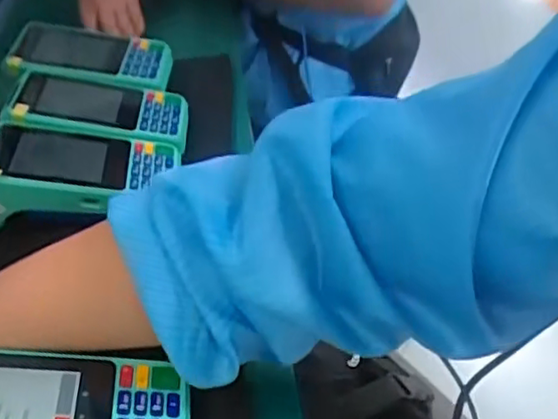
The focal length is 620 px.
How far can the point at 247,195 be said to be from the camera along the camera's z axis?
0.278m

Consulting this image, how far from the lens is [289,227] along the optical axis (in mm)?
274

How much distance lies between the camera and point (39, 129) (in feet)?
1.591

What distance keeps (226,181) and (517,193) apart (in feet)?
0.414

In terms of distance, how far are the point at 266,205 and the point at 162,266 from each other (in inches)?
2.20

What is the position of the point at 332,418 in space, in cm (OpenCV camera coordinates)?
(4.6, 18.1, 54.0)

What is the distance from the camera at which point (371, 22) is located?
2.845 ft

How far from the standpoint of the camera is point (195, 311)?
282mm

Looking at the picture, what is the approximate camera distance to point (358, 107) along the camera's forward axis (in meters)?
0.311

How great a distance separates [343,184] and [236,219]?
1.96 inches

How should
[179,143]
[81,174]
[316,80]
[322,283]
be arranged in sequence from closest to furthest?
[322,283]
[81,174]
[179,143]
[316,80]

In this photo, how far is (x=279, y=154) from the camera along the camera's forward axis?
0.904 ft

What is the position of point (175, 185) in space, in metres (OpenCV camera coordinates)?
(-0.048, -0.011, 0.286)

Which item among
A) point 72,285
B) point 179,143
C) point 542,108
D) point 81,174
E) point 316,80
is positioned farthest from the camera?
point 316,80

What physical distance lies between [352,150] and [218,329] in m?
0.101

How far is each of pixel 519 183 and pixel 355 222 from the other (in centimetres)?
6.7

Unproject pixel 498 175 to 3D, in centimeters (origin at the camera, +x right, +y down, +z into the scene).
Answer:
(7.7, -1.2, 22.4)

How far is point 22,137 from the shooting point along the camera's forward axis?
463 millimetres

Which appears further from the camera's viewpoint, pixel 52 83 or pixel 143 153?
pixel 52 83

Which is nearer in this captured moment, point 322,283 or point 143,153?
point 322,283

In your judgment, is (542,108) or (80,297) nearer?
(542,108)

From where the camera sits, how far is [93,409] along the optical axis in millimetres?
305

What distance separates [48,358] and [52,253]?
2.30 inches
